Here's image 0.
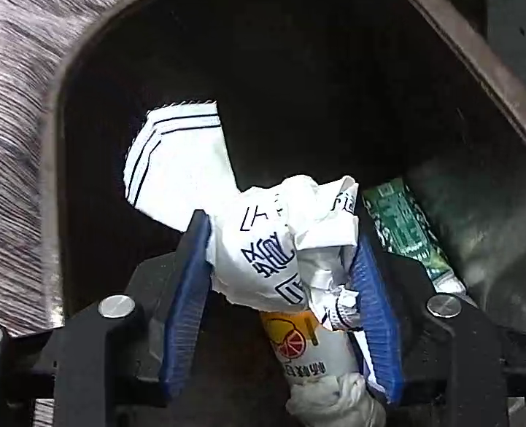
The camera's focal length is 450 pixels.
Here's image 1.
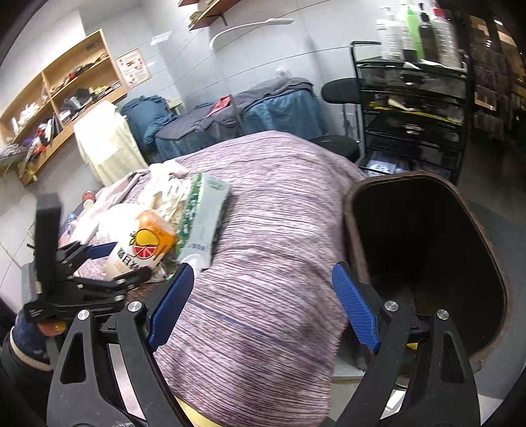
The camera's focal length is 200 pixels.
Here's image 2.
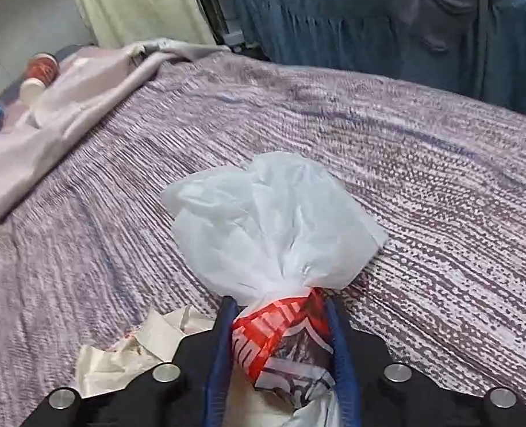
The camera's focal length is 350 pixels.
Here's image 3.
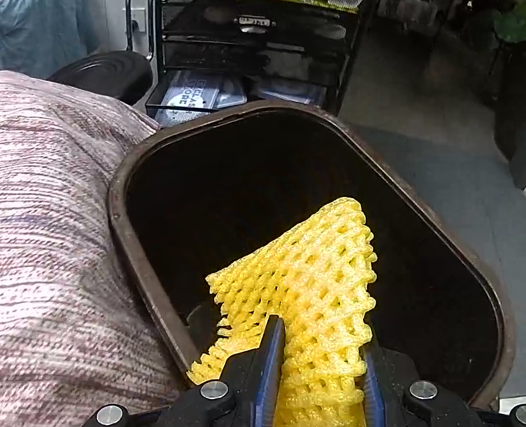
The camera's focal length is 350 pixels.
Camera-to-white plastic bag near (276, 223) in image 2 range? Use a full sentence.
In camera coordinates, the white plastic bag near (276, 223) in image 2 has a depth of 4.8 inches.

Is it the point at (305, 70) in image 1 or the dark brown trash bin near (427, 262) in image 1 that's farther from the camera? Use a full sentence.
Out of the point at (305, 70) in image 1 and the dark brown trash bin near (427, 262) in image 1, the one further from the camera is the point at (305, 70) in image 1.

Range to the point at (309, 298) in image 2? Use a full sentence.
The estimated depth of the point at (309, 298) in image 2 from the camera is 4.1 inches.

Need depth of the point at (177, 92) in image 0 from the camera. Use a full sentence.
From where the picture was taken, the point at (177, 92) in image 0 is about 11.8 inches away.

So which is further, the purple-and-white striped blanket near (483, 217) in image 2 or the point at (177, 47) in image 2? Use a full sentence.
Ranking the purple-and-white striped blanket near (483, 217) in image 2 and the point at (177, 47) in image 2 by depth, the farther comes out as the point at (177, 47) in image 2.

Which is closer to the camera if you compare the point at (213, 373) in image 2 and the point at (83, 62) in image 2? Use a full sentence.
Depth-wise, of the point at (213, 373) in image 2 and the point at (83, 62) in image 2, the nearer is the point at (213, 373) in image 2.

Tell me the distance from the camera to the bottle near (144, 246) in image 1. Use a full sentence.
In camera coordinates, the bottle near (144, 246) in image 1 has a depth of 8.3 inches.

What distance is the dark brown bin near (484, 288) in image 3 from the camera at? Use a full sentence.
The camera depth at the dark brown bin near (484, 288) in image 3 is 8.5 inches.

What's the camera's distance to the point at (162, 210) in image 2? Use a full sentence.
The point at (162, 210) in image 2 is at a depth of 8.7 inches.

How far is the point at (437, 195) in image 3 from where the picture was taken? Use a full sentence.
Along the camera's viewing axis, the point at (437, 195) in image 3 is 46.6 inches out.

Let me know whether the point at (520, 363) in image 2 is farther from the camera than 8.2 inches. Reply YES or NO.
NO.

